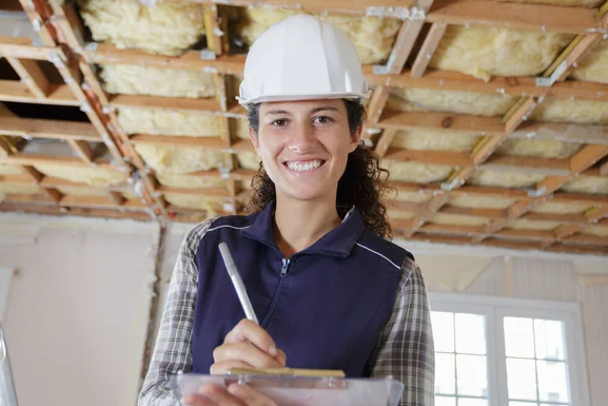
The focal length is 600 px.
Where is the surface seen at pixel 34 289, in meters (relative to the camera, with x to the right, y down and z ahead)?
(-2.50, 0.80, 5.60)

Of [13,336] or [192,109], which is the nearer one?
[192,109]

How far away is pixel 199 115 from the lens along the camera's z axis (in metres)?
3.80

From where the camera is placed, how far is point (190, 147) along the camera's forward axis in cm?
416

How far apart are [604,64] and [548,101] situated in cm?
46

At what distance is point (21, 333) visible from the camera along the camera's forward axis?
5445 millimetres

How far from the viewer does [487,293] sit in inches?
229

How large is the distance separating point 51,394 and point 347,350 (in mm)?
5030

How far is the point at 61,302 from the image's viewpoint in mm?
5580

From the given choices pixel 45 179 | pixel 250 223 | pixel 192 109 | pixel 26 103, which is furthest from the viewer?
pixel 45 179

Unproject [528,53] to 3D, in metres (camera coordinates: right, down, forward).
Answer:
(1.09, -0.73, 2.95)

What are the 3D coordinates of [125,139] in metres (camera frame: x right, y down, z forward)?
(-1.20, -0.42, 4.06)

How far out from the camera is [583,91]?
124 inches

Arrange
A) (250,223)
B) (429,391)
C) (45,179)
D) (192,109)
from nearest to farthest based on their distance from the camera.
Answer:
(429,391)
(250,223)
(192,109)
(45,179)

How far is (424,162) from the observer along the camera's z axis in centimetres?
415

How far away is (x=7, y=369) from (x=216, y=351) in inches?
10.9

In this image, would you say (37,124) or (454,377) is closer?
(37,124)

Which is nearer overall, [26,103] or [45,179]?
[26,103]

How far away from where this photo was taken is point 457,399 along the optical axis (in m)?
5.50

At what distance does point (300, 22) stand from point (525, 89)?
7.79 ft

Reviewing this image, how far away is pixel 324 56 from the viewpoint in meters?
1.07

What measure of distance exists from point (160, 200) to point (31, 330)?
1.66 meters

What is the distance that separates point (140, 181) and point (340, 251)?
3980 mm
